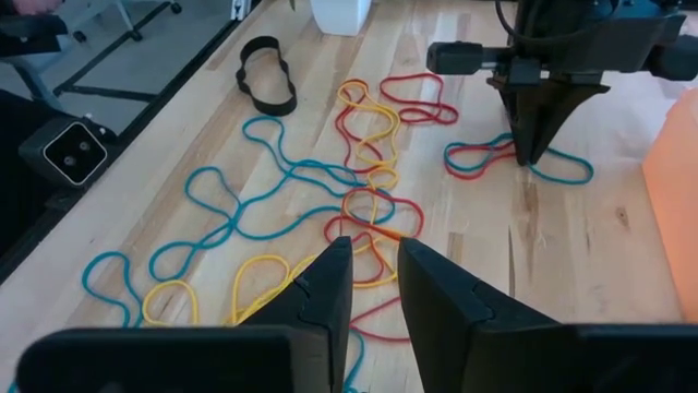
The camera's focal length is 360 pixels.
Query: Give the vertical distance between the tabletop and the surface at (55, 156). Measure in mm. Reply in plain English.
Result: Its height is 41 mm.
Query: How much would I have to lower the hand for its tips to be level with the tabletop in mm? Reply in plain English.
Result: The tips are 136 mm up.
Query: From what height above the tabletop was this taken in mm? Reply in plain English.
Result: It's 233 mm up.
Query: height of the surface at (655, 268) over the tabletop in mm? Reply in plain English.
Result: Its height is 0 mm.
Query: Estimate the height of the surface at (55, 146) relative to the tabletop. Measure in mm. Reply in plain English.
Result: It's 47 mm up.
